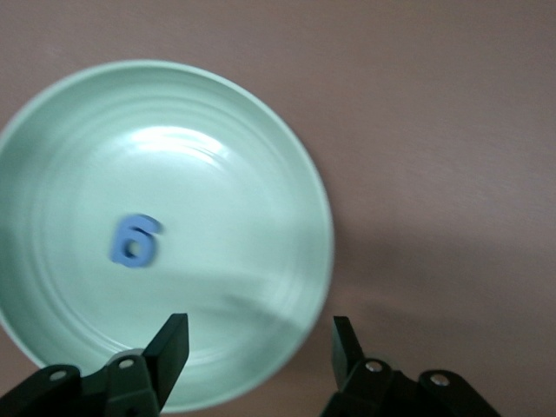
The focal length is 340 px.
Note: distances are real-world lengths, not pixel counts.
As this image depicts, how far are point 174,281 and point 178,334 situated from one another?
0.244 ft

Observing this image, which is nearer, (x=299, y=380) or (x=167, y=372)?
(x=167, y=372)

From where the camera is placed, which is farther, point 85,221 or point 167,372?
point 85,221

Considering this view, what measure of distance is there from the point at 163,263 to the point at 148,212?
0.109ft

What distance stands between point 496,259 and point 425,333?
67 millimetres

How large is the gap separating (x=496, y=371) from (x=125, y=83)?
29.7 cm

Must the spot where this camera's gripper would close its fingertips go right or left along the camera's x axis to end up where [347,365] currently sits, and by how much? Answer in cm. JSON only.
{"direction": "right", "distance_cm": 3.4}

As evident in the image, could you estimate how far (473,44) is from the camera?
201 mm

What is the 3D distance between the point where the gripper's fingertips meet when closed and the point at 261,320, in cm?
4.7

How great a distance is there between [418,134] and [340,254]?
0.292ft

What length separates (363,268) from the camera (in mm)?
217

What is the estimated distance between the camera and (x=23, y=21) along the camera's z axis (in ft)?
0.651

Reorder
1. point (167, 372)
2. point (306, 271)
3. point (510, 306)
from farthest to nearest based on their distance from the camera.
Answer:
point (510, 306), point (306, 271), point (167, 372)

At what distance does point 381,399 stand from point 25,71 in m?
0.252

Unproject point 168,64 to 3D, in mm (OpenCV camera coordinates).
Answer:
(-58, -77, 175)

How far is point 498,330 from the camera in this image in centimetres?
22.3

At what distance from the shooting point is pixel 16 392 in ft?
0.313

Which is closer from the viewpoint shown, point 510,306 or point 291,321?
point 291,321

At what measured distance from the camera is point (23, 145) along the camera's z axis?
18.8 cm

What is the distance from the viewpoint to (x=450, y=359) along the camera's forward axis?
0.225 m

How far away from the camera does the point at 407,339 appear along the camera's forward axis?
22.3cm

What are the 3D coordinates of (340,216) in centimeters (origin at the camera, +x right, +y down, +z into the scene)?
(3.8, 0.3, 21.3)

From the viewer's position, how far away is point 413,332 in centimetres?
22.2

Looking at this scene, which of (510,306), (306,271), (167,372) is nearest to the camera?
(167,372)

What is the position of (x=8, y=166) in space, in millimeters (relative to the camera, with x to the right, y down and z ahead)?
(-153, -26, 188)

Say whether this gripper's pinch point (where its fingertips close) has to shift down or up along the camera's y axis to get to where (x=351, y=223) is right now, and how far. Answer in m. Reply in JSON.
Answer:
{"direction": "up", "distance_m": 0.055}

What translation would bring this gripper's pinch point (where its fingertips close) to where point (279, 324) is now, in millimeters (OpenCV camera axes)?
(9, 6, 40)
